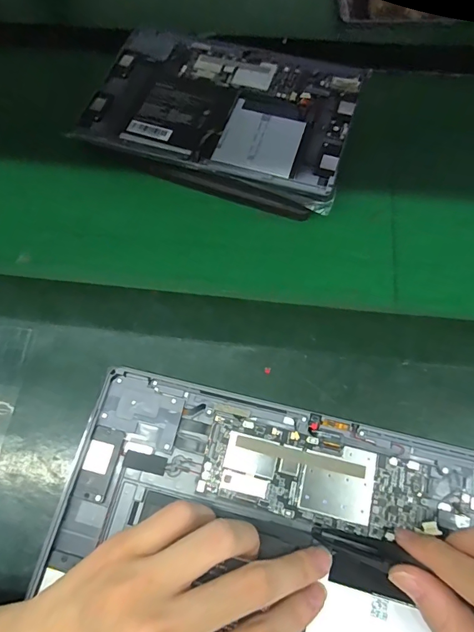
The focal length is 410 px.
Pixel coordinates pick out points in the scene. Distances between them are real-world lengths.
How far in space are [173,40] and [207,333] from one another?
0.35 metres

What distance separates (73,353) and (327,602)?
9.16 inches

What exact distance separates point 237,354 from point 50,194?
235 mm

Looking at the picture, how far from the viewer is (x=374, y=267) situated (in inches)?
13.90

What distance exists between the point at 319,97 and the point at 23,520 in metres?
0.45

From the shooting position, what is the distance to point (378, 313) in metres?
0.33

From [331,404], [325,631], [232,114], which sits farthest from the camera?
[232,114]

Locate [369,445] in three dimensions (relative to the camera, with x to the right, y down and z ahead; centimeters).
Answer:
(7.6, 7.4, 23.6)

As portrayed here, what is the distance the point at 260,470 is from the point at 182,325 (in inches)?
5.16

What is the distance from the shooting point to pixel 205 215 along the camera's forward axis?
36.3cm

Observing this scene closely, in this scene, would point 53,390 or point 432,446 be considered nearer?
point 432,446

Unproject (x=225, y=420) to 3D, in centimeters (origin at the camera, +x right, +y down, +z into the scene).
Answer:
(-0.7, 6.2, 24.4)

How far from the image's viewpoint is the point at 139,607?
160 millimetres

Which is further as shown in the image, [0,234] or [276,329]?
[0,234]

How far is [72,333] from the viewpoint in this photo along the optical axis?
31.8 centimetres

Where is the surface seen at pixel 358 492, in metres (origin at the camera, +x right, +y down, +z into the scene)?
(0.067, 0.097, 0.226)

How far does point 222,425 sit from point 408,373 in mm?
151

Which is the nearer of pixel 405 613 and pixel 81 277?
pixel 405 613

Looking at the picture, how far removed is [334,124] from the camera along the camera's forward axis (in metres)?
0.40

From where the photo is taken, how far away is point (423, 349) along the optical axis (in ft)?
1.03

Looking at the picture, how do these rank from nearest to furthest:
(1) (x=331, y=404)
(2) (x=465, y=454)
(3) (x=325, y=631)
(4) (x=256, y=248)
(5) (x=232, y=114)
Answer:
(3) (x=325, y=631) → (2) (x=465, y=454) → (1) (x=331, y=404) → (4) (x=256, y=248) → (5) (x=232, y=114)

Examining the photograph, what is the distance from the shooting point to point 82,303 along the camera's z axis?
33.9 centimetres

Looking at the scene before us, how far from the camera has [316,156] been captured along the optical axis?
1.247 feet
